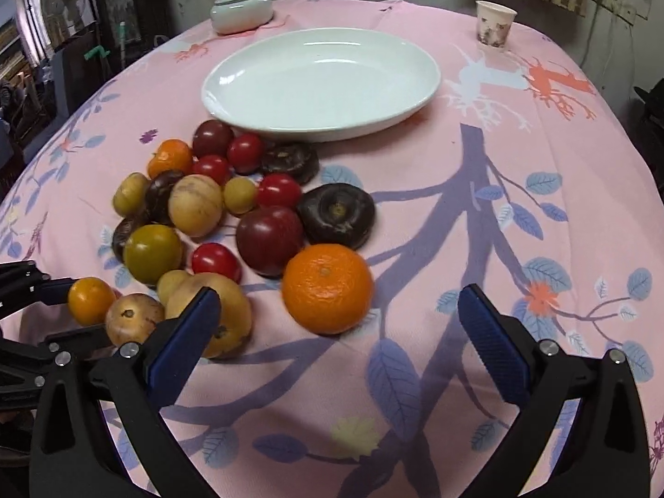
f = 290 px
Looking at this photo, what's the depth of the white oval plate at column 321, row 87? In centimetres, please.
29.5 centimetres
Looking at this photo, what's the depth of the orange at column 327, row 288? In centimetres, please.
12.7 centimetres
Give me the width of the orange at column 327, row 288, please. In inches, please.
1.8 inches
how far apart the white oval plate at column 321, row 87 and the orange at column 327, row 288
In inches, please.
9.4 inches
